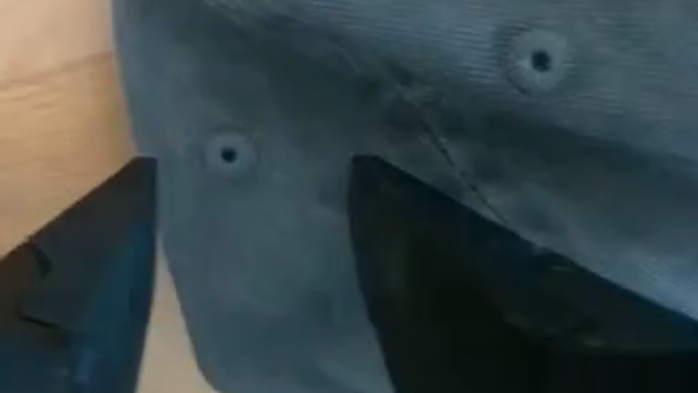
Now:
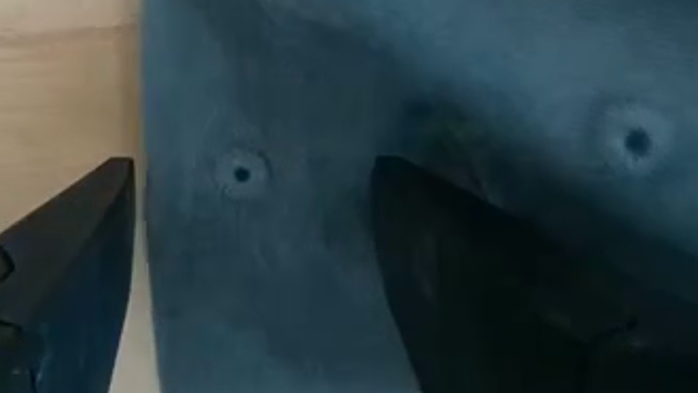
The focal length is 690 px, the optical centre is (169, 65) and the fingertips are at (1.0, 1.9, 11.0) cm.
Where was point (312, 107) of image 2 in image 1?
[282, 80]
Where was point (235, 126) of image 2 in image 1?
[214, 115]
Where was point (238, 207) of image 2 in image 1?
[233, 184]
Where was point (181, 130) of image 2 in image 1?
[165, 127]
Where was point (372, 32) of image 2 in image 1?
[307, 12]
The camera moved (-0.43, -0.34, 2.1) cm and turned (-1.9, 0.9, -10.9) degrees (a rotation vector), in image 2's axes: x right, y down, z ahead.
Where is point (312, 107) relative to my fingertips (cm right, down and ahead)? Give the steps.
Same point in image 1: (282, 80)
Lens distortion: small
With the camera's turn undone = (282, 80) rotated by (1.9, -0.9, 10.9) degrees = (268, 77)
Shift in x = 268 - 312 = -44 px
Pixels from centre = 268 - 169 = 99 px
Depth = (focal length × move right - pixels from centre × move ahead) / shift = (690 × (-0.43) - 99 × 2.1) / (-44) = (-296.7 - 207.9) / (-44) = -504.6 / (-44) = 11.5 cm
Right of the camera = (x - centre x) × depth / focal length = (312 - 169) × 11.5 / 690 = 2.4 cm
Down from the camera = (y - centre y) × depth / focal length = (107 - 65) × 11.5 / 690 = 0.7 cm
Offset = (right, down, depth) - fingertips = (2.4, 0.7, 11.5) - (1.0, 1.9, 11.0) = (1.4, -1.2, 0.5) cm
Is that point where the fingertips would close? maybe
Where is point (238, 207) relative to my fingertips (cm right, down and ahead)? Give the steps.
Same point in image 1: (233, 184)
Lens distortion: small
With the camera's turn undone = (233, 184) rotated by (1.9, -0.9, 10.9) degrees = (201, 169)
Shift in y = 169 - 207 = -38 px
Pixels from centre = 169 - 65 = 104 px
Depth = (focal length × move down - pixels from centre × move ahead) / shift = (690 × (-0.34) - 104 × 2.1) / (-38) = (-234.6 - 218.4) / (-38) = -453 / (-38) = 11.9 cm
Right of the camera = (x - centre x) × depth / focal length = (238 - 169) × 11.9 / 690 = 1.2 cm
Down from the camera = (y - centre y) × depth / focal length = (207 - 65) × 11.9 / 690 = 2.4 cm
Offset = (right, down, depth) - fingertips = (1.2, 2.4, 11.9) - (1.0, 1.9, 11.0) = (0.2, 0.5, 0.9) cm
Is that point where the fingertips would close? maybe
